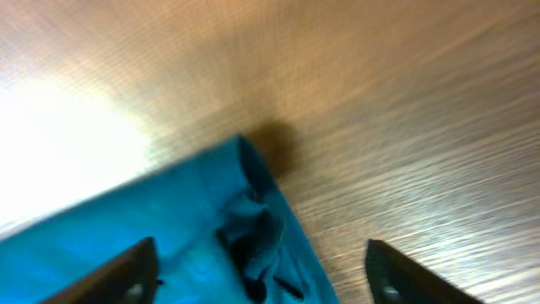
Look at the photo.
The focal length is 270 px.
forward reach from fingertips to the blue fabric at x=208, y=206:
49 mm
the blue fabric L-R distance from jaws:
Left: 32 mm
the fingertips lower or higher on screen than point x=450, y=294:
Higher
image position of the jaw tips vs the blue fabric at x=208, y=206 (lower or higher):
Lower
